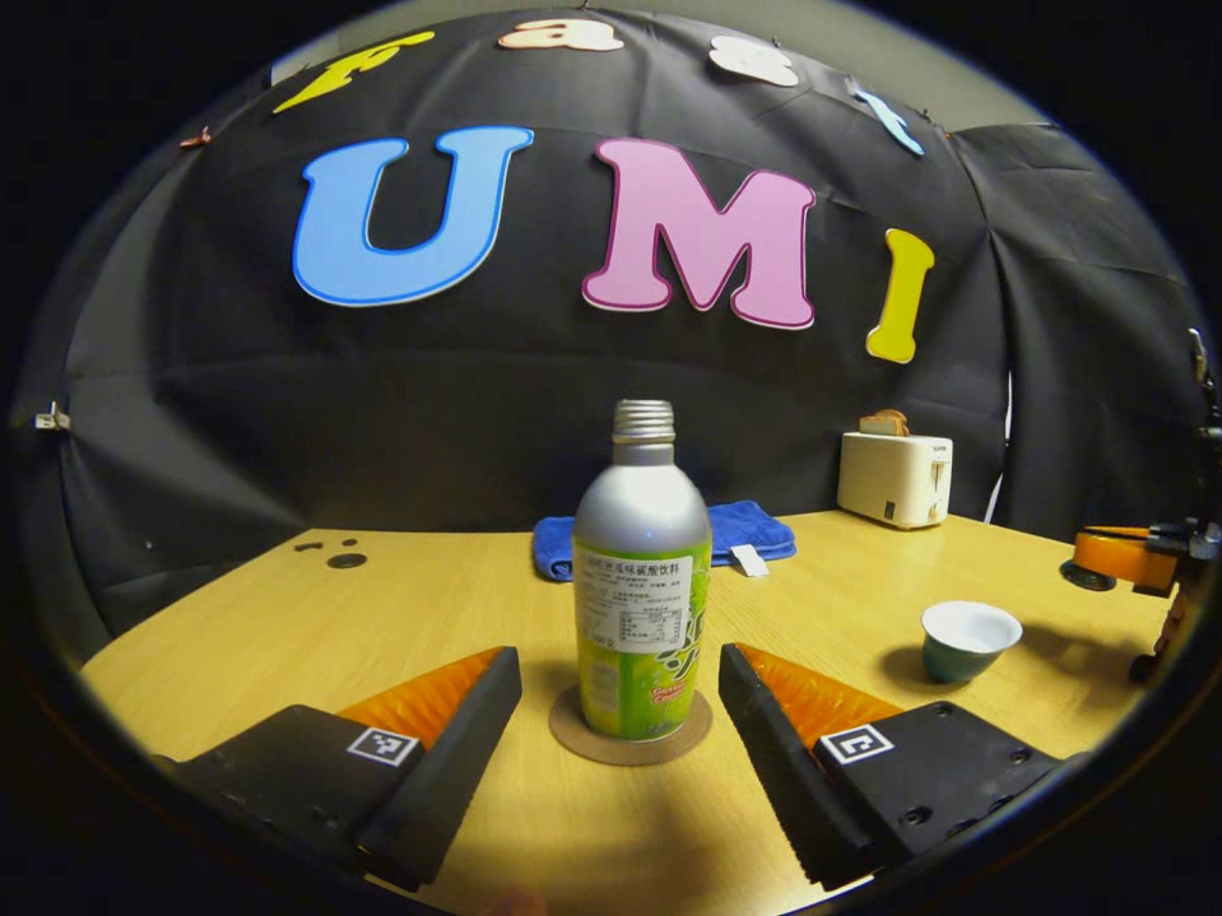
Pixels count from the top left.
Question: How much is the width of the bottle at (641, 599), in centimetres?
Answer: I'd estimate 5.6 cm.

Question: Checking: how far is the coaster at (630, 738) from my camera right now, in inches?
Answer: Close to 6.4 in.

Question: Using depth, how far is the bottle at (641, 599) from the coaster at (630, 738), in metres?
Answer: About 0.101 m apart.

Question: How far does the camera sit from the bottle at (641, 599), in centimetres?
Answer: Somewhere near 15.1 cm.

